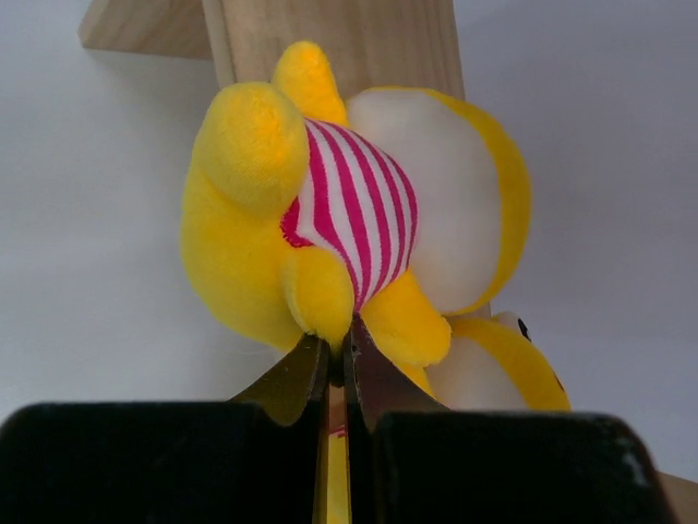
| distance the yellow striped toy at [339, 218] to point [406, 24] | 207 mm |
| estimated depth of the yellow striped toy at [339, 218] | 133 mm |
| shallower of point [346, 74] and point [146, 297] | point [346, 74] |
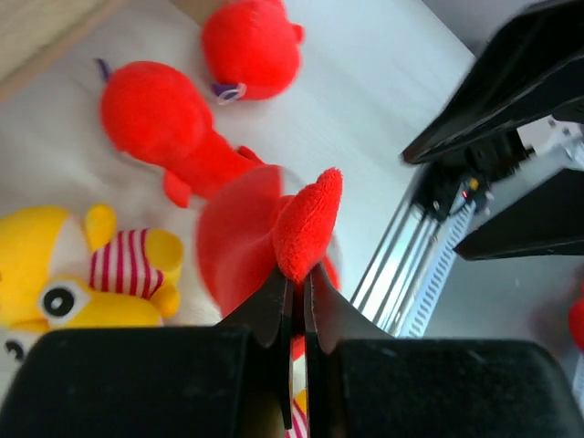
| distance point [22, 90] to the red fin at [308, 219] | 425 mm |
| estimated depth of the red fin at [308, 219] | 125 mm |
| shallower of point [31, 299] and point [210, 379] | point [210, 379] |
